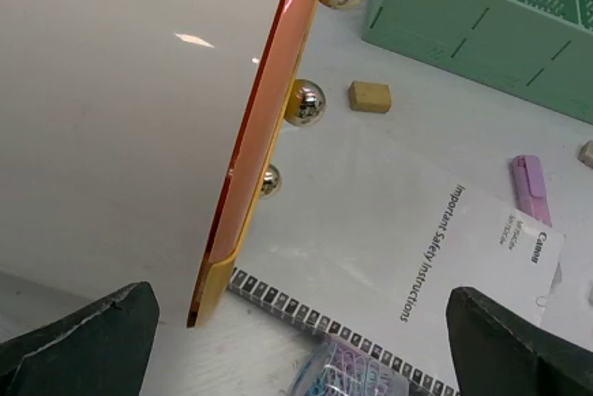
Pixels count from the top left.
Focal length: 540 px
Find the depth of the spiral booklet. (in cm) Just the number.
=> 38.4
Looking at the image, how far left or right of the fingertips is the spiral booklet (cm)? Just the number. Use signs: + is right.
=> 3.3
